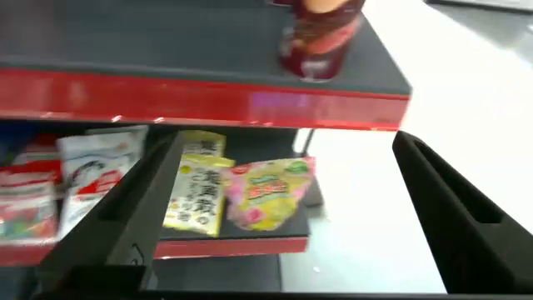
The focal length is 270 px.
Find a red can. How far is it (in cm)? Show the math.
Pixel: (315, 44)
Edges: (294, 24), (348, 45)
Span in the image = √((348 - 294)² + (45 - 24)²) = 58 px
Real span ≈ 5.0 cm
Depth = focal length · real span / span in the image = 270 · 5.0 / 58 = 23.3 cm
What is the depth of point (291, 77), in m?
0.260
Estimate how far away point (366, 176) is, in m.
1.427
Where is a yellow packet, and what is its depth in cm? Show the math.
Pixel: (195, 209)
Edges: (190, 230), (206, 156)
Span in the image = √((206 - 190)² + (230 - 156)²) = 76 px
Real span ≈ 17.9 cm
Depth = focal length · real span / span in the image = 270 · 17.9 / 76 = 63.6 cm
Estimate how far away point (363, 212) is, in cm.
131.1
